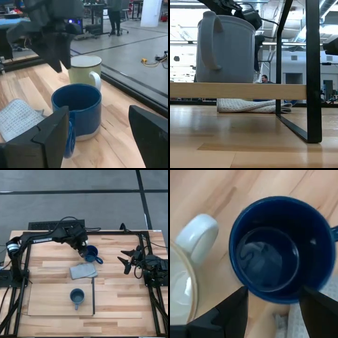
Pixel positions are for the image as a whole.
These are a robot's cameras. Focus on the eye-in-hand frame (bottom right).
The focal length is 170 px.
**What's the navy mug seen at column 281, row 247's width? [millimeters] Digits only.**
104

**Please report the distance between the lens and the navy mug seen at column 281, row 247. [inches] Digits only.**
8.4

